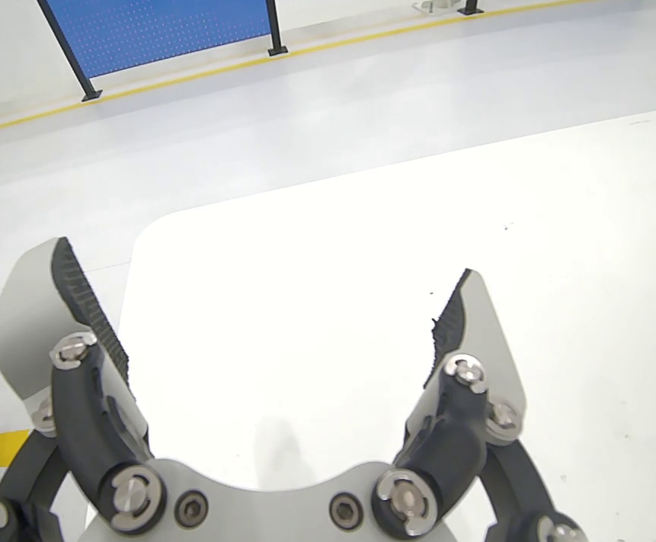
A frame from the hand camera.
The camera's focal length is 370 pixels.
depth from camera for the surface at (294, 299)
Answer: The surface at (294, 299) sits about 0.34 meters away.
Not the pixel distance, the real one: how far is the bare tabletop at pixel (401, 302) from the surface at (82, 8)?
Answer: Around 2.85 meters.
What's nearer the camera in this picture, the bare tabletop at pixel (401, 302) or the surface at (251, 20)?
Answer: The bare tabletop at pixel (401, 302) is the nearer one.
